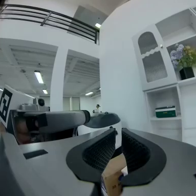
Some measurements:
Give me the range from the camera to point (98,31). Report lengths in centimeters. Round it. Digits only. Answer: 211
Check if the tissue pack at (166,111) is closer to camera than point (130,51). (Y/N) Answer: Y.
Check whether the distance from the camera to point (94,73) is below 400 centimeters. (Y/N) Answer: Y.
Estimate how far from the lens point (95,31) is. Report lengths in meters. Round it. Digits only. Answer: 2.10
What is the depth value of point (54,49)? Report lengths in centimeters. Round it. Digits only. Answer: 139
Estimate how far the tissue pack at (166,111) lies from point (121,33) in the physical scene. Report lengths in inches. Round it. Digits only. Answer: 61
